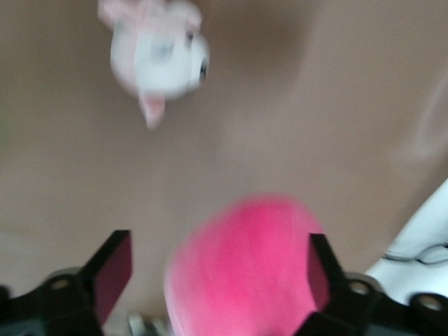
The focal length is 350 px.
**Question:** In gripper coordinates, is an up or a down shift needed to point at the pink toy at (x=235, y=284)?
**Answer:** down

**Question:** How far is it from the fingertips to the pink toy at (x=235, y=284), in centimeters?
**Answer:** 3.3

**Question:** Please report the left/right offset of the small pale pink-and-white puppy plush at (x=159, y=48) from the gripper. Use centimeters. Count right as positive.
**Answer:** -8.3

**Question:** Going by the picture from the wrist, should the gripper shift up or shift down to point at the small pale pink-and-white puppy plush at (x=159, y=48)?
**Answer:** up

